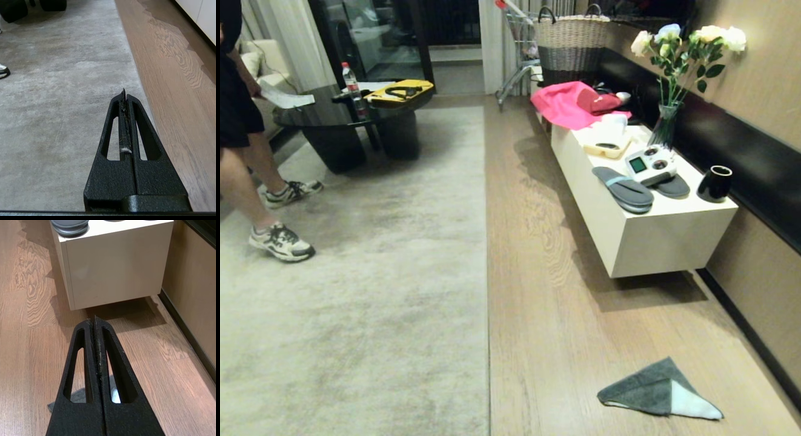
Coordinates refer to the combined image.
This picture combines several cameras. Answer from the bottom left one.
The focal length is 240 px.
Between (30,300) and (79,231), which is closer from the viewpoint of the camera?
(79,231)

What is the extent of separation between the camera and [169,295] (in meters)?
1.095

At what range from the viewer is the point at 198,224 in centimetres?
83.3

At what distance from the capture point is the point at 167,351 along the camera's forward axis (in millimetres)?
974

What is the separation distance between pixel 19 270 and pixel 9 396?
2.733 ft

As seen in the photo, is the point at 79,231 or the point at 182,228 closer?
the point at 79,231

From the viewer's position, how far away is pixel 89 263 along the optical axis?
850mm

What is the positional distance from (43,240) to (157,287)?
3.252ft

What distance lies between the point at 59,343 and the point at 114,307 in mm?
322

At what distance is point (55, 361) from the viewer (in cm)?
92.3

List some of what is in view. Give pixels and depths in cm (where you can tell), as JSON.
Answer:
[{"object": "floor", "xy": [12, 350], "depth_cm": 95.5}, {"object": "cloth", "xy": [78, 396]}]

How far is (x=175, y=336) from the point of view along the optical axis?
1.028m

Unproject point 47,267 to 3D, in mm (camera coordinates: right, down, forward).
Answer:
(-363, -358, 1389)

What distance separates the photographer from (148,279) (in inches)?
38.75

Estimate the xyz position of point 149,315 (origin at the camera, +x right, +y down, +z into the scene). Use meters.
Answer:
(0.174, -0.056, 1.110)

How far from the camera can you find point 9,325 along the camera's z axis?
1057 millimetres

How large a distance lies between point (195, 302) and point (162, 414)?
0.412 m

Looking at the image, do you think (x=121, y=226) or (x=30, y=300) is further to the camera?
(x=30, y=300)
